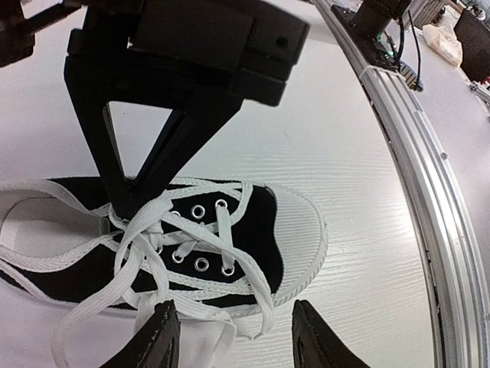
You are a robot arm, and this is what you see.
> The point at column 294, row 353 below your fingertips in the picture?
yes
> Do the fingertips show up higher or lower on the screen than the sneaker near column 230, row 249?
lower
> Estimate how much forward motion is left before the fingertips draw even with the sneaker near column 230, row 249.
2.2 in
